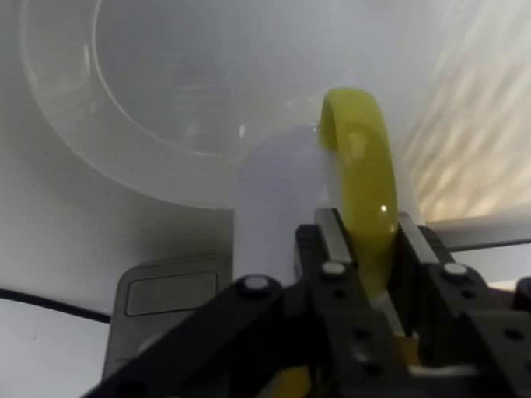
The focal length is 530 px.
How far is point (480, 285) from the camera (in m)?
0.121
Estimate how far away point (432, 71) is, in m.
0.270
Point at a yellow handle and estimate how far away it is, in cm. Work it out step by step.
Location: (354, 130)
Endpoints: (341, 88), (390, 272)
Size in the image = √((390 − 341)² + (272 − 88)²) = 190 px
True size ≈ 6.3 cm
Distance from the camera = focal length × true size / size in the image = 530 × 6.3 / 190 = 17.6 cm
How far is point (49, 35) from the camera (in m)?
0.241
